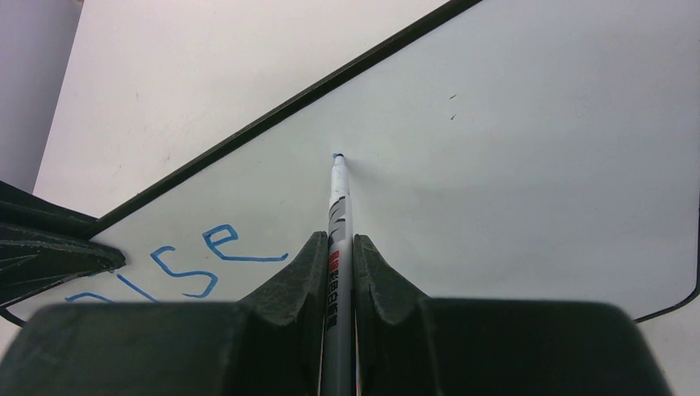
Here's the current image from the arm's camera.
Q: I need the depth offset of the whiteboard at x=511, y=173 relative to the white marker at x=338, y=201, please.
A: approximately 0.041m
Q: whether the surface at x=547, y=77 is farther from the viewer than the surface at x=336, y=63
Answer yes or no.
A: no
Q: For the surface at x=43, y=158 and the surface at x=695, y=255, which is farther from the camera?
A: the surface at x=43, y=158
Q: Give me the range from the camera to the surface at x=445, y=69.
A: approximately 0.160m
